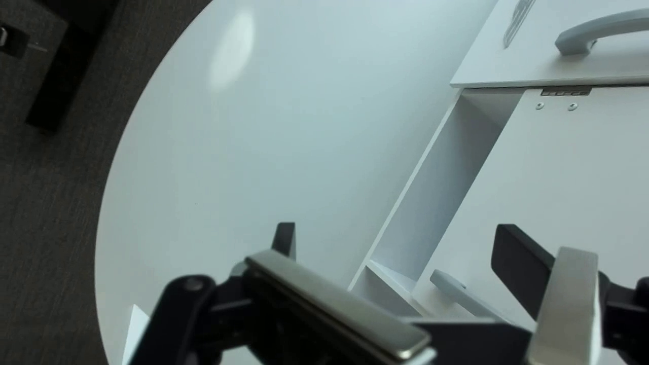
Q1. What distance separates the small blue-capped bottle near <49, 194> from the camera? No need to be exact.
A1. Not in this picture

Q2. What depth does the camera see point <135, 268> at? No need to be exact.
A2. Approximately 44 centimetres

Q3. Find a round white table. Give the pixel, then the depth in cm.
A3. <203, 203>, 45 centimetres

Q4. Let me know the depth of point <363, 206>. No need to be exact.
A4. Approximately 53 centimetres

